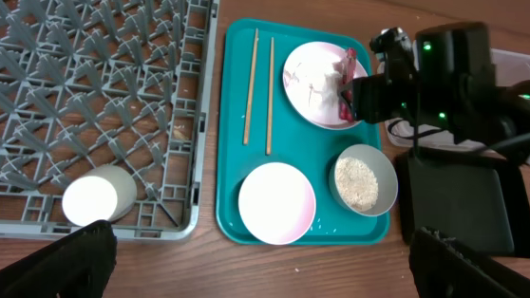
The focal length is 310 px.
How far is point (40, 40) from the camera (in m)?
0.480
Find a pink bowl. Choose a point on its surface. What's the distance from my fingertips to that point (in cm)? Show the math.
Where the fingertips would meet: at (261, 236), depth: about 9.5 cm
Pink bowl: at (276, 199), depth: about 48.2 cm
Ahead = object depth - fingertip depth = 48.2 - 9.5 = 38.7 cm
Right of the fingertips: about 2.1 cm
Down from the fingertips: about 7.8 cm
Straight-line distance = sqrt(ahead^2 + right^2 + down^2) = sqrt(38.7^2 + 2.1^2 + 7.8^2) = 39.5 cm
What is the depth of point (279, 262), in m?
0.479
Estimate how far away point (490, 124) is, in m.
0.315
